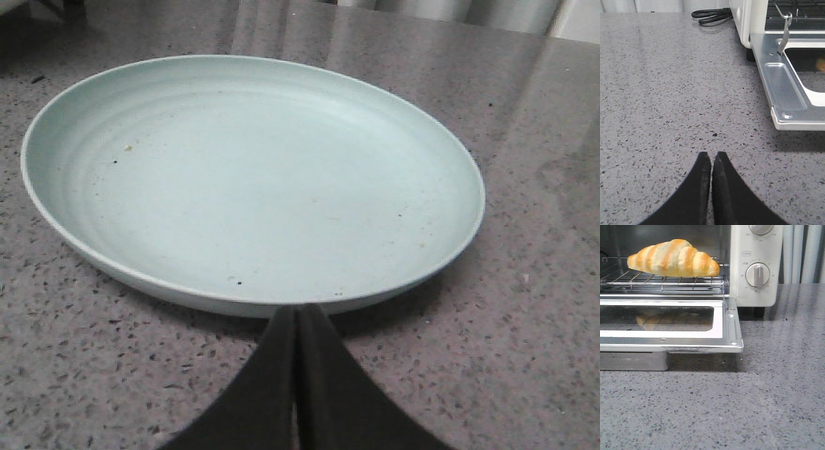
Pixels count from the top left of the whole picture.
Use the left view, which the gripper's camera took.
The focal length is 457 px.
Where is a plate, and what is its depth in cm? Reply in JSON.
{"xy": [245, 179], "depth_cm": 23.1}
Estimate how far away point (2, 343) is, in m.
0.15
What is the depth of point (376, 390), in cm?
7.6
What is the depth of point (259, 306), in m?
0.14
